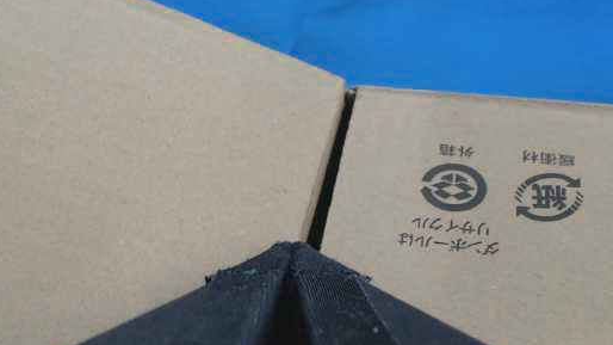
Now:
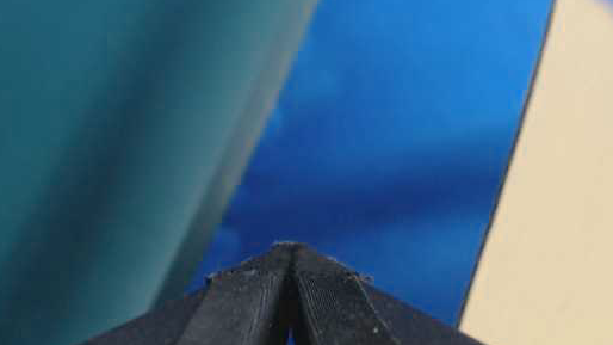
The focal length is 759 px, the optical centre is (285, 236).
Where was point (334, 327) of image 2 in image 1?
on the gripper
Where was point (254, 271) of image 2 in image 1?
on the gripper
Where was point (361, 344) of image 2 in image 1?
on the gripper
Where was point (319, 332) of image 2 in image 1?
on the gripper
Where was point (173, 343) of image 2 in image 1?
on the gripper
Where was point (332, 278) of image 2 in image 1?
on the gripper
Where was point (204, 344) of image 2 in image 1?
on the gripper
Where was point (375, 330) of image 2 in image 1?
on the gripper
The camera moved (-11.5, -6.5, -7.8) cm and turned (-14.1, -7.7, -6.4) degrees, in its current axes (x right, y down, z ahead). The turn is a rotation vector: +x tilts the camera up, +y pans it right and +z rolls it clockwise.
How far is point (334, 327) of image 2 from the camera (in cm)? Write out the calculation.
Same point in image 1: it moves with the camera, so can't triangulate
Depth by eye ≈ 9.6 cm
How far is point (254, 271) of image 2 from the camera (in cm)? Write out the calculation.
Same point in image 1: it moves with the camera, so can't triangulate
Depth by eye ≈ 12.4 cm
